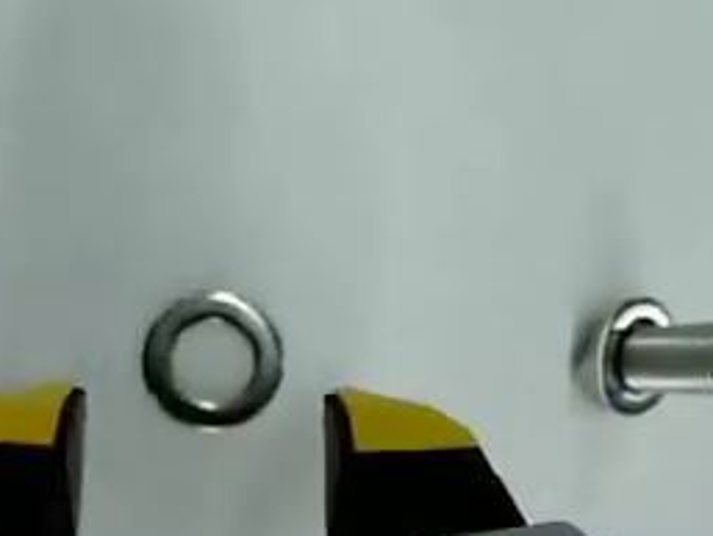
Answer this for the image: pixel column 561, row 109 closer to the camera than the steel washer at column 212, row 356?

no

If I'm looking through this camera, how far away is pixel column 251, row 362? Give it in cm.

15.1 centimeters

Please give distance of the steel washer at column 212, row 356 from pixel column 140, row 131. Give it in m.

0.064 meters

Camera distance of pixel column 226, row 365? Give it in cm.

15.0 centimeters

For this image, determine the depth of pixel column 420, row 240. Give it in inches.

6.6 inches

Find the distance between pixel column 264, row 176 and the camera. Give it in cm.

15.7 centimeters

